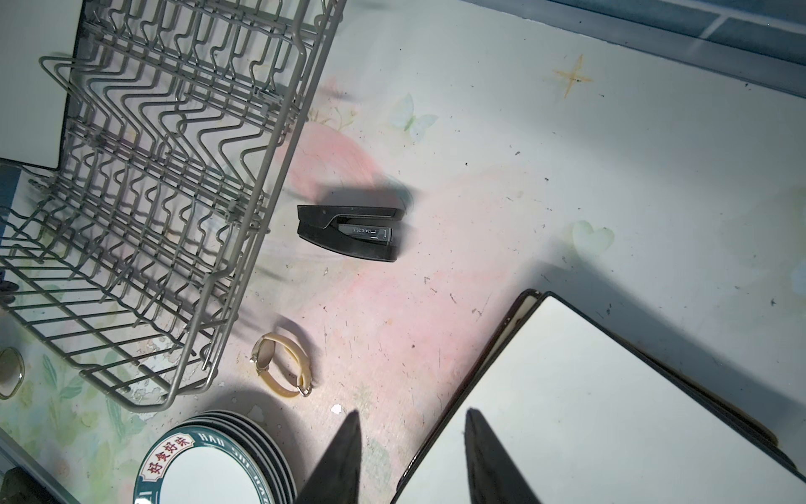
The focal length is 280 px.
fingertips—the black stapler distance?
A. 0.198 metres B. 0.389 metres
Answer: A
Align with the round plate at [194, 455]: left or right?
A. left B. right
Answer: A
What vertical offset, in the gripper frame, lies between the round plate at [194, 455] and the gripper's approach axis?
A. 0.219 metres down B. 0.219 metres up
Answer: A
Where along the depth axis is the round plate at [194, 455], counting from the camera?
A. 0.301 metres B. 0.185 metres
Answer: A
